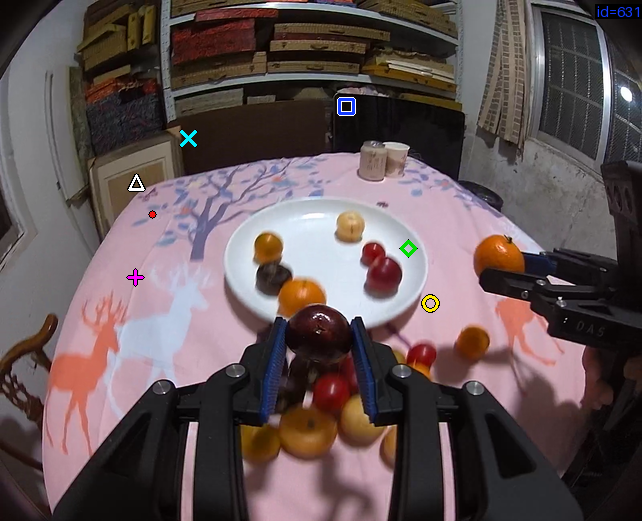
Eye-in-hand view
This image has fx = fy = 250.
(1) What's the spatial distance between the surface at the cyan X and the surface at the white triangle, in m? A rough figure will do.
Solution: approx 0.38 m
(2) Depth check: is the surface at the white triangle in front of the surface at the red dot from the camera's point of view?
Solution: No
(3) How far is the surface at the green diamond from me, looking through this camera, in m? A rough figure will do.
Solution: 0.33 m, roughly.
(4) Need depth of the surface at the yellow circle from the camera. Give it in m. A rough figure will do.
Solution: The surface at the yellow circle sits about 0.28 m away.
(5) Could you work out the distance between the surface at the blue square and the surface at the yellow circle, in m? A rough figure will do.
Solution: Roughly 1.26 m.
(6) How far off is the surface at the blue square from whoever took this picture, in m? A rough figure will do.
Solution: It's 1.15 m away.
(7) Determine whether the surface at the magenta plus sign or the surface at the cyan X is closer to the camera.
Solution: The surface at the magenta plus sign, I think.
